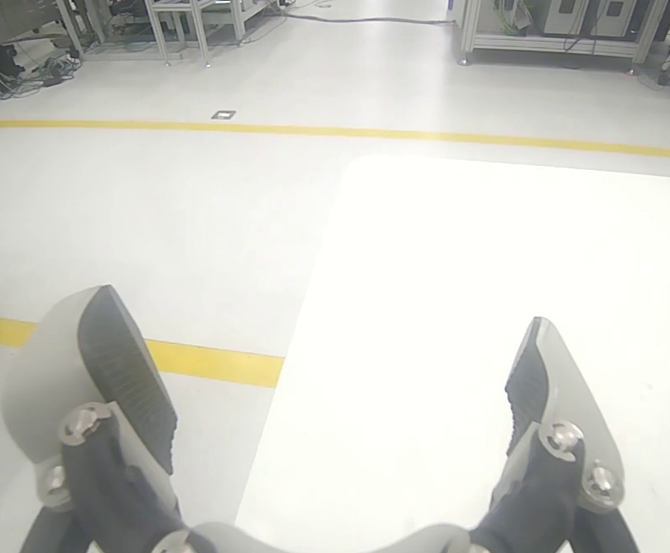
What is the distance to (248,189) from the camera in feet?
5.958

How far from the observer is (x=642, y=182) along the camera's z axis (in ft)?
1.704

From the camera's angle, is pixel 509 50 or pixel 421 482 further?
pixel 509 50

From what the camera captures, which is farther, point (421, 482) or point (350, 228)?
point (350, 228)

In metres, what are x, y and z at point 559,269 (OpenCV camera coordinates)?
(0.232, -0.007, 0.408)

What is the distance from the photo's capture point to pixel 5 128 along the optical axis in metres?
2.467

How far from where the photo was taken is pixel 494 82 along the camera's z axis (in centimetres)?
262.3

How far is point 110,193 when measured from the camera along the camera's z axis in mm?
1850

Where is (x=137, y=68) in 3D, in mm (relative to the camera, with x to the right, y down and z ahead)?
(-1567, -1652, 3175)

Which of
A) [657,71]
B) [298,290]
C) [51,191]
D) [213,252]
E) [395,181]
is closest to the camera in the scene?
[395,181]

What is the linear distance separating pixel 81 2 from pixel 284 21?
1.857 metres

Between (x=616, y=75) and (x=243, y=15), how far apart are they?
298.8cm

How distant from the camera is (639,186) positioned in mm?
512

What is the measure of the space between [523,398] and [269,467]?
0.724 feet

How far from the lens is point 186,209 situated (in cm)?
173.0

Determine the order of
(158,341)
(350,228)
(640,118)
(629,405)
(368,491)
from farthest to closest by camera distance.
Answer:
(640,118)
(158,341)
(350,228)
(629,405)
(368,491)

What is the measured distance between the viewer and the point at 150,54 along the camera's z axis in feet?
11.241

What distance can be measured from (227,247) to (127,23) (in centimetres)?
367.7

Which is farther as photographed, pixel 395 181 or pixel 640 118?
pixel 640 118

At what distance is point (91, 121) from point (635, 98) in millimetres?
3374

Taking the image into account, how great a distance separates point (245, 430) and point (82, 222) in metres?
1.279

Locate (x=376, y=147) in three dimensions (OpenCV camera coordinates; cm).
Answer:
(21.0, -64.9, 205.2)

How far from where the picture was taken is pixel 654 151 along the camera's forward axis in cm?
196.4
